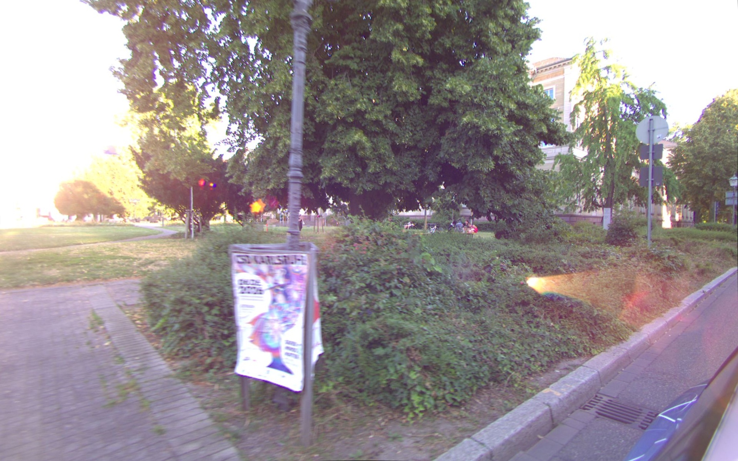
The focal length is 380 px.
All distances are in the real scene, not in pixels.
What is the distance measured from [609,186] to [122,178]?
83027 mm

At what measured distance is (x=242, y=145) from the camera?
12.7 m

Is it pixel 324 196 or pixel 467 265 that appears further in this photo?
pixel 324 196

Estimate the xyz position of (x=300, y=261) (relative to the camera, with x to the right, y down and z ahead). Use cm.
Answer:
(-88, 46, 524)

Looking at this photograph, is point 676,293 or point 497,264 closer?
point 497,264

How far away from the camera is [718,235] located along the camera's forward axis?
2093 cm

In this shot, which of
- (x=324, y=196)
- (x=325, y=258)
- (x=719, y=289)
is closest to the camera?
(x=325, y=258)

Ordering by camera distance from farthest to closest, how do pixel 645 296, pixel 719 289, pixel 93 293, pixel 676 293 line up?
pixel 719 289 > pixel 676 293 > pixel 93 293 > pixel 645 296

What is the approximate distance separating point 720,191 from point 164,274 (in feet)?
183

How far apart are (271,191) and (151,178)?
12302mm

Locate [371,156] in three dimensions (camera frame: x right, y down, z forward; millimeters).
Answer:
(199, -1735, 9809)

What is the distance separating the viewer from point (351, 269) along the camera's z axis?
437cm

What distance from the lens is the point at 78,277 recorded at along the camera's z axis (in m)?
7.71

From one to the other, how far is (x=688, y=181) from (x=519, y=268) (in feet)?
139

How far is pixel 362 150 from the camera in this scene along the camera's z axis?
30.8ft

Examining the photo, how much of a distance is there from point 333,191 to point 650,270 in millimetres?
9881

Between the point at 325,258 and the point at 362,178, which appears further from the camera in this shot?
the point at 362,178

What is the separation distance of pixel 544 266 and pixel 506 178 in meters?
3.38

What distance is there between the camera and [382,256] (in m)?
4.76

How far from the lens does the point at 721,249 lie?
14966 millimetres

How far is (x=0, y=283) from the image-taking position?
7.01 meters

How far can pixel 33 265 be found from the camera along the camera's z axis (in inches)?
348

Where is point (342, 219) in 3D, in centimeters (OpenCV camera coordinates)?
(-34, -10, 599)
